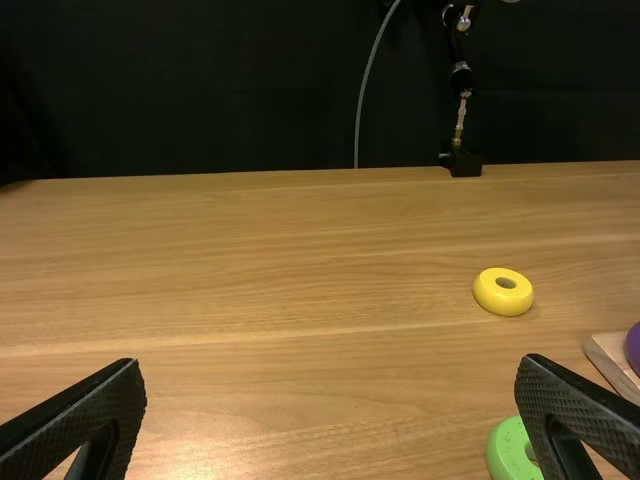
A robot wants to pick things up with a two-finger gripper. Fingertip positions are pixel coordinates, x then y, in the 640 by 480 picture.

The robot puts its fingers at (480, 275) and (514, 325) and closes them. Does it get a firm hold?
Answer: Yes

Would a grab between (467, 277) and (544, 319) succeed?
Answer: Yes

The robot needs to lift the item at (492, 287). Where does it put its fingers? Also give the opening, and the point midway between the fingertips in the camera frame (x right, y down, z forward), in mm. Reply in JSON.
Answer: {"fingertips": [[460, 285], [544, 311]], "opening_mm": 70, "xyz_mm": [154, 52, 338]}

